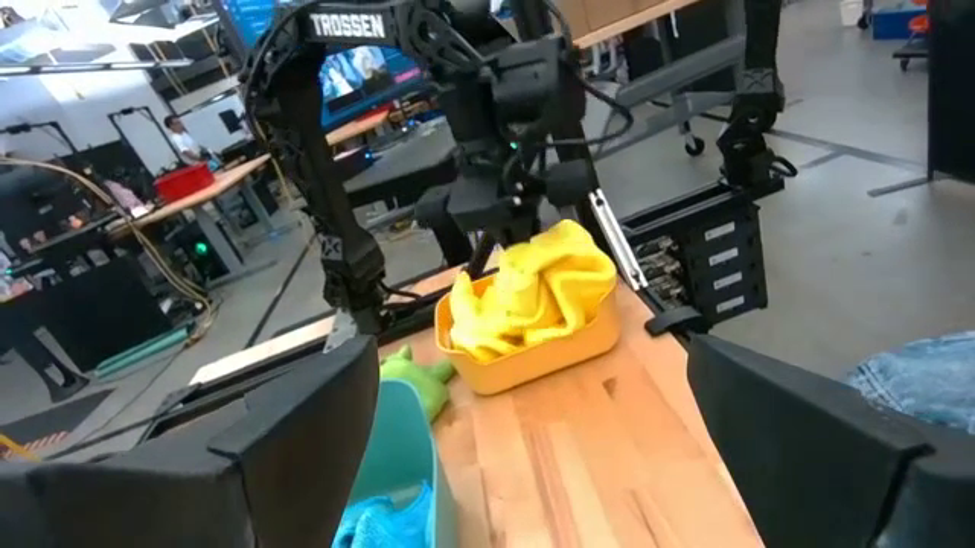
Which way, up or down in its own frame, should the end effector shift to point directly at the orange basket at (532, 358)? down
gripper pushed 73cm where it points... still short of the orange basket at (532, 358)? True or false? false
